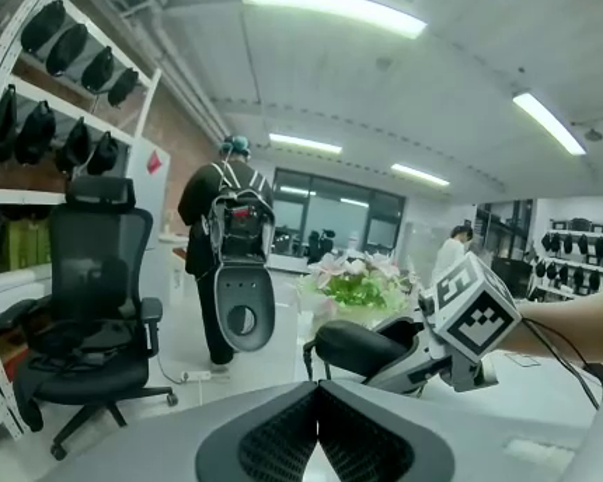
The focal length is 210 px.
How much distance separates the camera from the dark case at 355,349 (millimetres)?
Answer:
Close to 218 millimetres.
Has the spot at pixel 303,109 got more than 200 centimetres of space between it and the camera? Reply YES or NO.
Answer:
YES
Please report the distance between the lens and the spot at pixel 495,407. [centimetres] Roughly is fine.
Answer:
I'd say 18 centimetres.
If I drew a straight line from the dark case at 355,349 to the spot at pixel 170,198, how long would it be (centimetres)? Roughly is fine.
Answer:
I'd say 318 centimetres.
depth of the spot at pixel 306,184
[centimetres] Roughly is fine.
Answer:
Its depth is about 496 centimetres.
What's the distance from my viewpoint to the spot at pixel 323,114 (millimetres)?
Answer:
Maybe 3136 millimetres.
